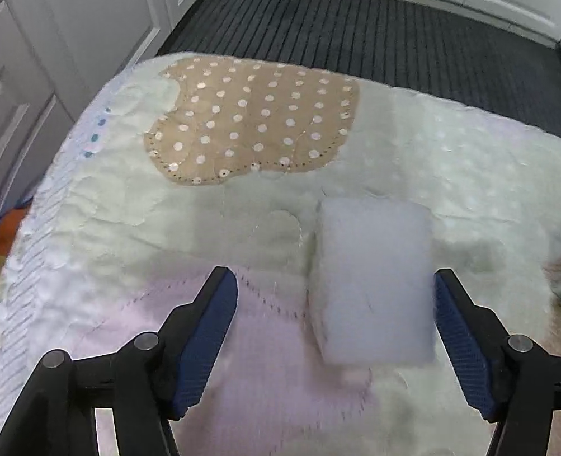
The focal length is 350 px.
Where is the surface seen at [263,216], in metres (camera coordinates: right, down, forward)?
(-0.007, -0.005, 0.144)

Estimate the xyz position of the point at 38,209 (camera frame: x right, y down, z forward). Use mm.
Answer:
(-128, -5, 148)

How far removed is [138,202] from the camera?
5.84 inches

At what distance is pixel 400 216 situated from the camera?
11.0 cm

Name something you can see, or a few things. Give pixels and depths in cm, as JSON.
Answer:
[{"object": "patchwork quilt", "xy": [248, 128], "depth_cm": 16.0}, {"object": "white foam block", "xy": [374, 282], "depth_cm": 10.3}]

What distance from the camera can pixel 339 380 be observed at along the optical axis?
120mm

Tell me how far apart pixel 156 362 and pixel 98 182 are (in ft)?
0.360

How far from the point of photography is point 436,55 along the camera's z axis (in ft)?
2.918

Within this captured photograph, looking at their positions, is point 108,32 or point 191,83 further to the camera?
point 108,32

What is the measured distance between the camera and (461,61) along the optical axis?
0.882 metres

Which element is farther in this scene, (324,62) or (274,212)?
(324,62)

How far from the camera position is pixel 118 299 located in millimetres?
133

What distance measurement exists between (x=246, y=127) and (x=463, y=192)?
0.108m

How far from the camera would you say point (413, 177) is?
0.149 m

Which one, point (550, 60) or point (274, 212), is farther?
point (550, 60)

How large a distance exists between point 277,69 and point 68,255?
14.5cm

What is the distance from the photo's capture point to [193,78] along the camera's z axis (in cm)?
17.4

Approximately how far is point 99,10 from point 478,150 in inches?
28.23
